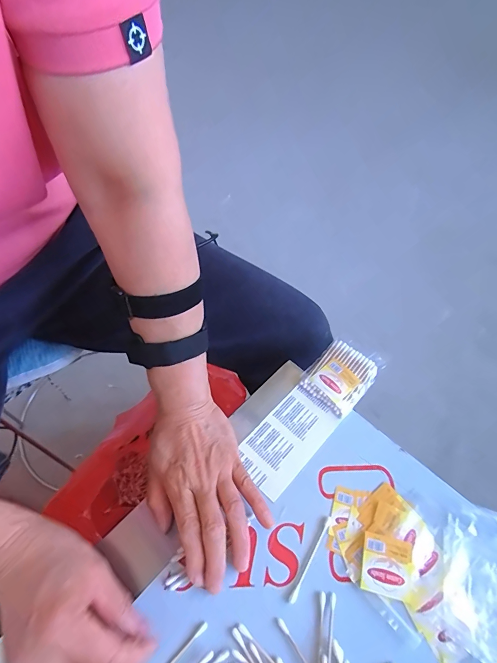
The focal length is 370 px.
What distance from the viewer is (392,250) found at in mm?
1695

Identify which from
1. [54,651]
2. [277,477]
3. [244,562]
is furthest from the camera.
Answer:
[277,477]

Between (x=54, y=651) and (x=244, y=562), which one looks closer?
(x=54, y=651)

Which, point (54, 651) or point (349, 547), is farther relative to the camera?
point (349, 547)

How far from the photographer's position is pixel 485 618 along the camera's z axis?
0.288 m

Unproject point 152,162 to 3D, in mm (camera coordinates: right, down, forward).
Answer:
(-61, -108, 235)

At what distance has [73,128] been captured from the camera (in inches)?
8.68

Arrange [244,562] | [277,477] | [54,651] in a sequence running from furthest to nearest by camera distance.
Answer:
[277,477] > [244,562] > [54,651]

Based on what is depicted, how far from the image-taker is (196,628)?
286 millimetres

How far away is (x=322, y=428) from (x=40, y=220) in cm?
34.4

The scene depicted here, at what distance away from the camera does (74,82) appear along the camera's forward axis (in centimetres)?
20.0

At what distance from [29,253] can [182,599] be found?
340mm

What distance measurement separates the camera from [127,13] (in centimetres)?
18.4

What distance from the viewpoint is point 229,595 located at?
29.8cm

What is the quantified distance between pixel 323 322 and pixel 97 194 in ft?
1.054

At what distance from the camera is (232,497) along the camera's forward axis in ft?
1.014

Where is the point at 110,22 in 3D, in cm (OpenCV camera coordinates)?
(-6.8, -15.3, 18.2)

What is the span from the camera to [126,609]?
0.877ft

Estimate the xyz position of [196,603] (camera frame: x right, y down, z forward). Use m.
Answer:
(-0.042, 0.218, 0.295)

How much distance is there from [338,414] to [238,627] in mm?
199

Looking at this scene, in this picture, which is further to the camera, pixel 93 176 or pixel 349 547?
pixel 349 547

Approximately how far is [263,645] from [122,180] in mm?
352

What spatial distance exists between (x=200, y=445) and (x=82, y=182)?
233 millimetres
